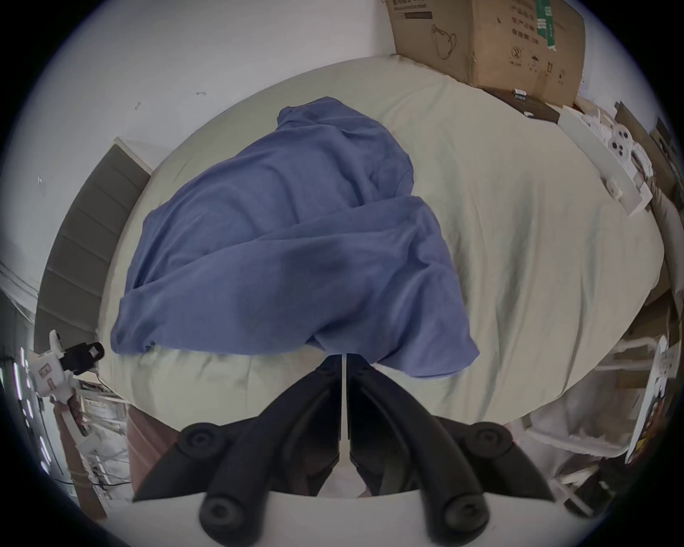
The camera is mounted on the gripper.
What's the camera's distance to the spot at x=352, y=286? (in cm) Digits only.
15.8
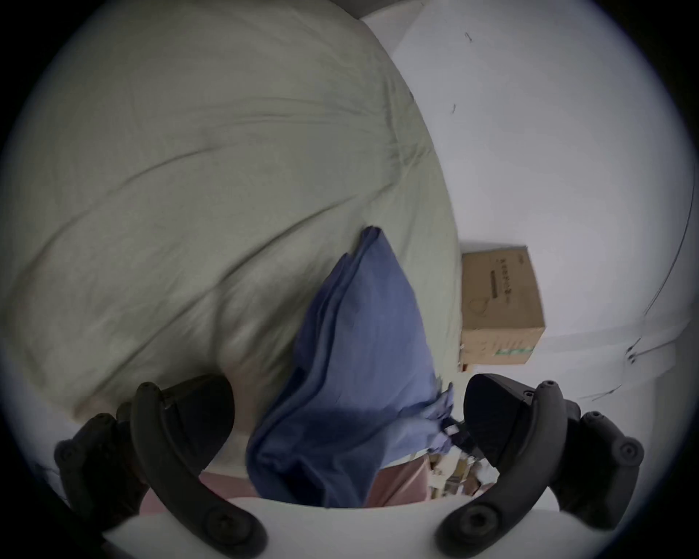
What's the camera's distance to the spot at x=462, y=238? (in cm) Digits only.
123.2
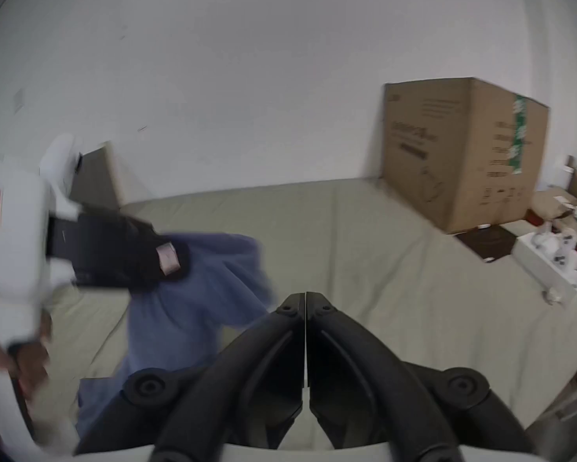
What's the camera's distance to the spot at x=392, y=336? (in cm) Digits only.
36.8
